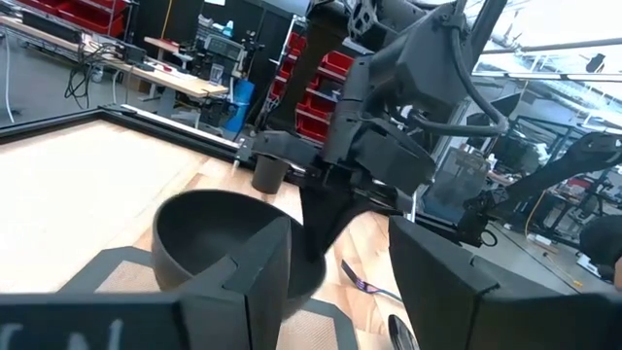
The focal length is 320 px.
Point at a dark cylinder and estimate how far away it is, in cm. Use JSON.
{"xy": [270, 168], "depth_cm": 65.5}
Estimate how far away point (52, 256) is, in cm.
30.7
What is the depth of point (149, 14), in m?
4.182
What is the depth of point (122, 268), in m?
0.326
